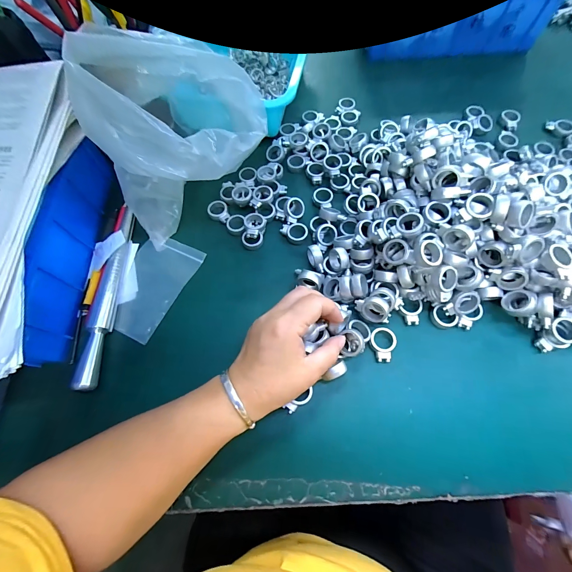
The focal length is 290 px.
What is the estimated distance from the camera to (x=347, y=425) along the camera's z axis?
0.276 metres

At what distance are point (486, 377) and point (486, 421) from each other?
0.041 m

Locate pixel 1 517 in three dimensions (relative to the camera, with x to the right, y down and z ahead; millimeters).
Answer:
(-165, 134, 167)

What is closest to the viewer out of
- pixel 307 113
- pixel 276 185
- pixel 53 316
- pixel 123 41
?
pixel 123 41

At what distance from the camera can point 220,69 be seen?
29.4cm

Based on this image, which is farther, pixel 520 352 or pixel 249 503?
pixel 520 352

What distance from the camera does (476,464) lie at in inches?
10.16

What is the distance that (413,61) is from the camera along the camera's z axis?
49.2 centimetres

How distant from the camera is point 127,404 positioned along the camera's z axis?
1.000 ft

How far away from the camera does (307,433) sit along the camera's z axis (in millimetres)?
272

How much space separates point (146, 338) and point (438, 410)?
306 mm

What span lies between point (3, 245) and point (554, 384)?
511mm

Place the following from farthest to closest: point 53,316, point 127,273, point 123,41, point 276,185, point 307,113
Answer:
1. point 307,113
2. point 276,185
3. point 127,273
4. point 53,316
5. point 123,41

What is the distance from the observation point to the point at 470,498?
24.9 centimetres

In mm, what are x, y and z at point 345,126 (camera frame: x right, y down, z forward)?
(89, -236, 428)

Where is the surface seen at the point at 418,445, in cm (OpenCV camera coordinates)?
(12.2, 14.7, 26.7)

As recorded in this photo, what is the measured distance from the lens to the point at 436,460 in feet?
0.857

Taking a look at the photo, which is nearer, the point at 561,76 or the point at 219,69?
the point at 219,69

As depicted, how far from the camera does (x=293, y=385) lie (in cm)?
23.8

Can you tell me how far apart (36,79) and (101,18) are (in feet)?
0.348

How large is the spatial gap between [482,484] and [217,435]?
233 mm

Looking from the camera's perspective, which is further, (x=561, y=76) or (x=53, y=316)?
(x=561, y=76)

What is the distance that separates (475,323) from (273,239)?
9.60 inches
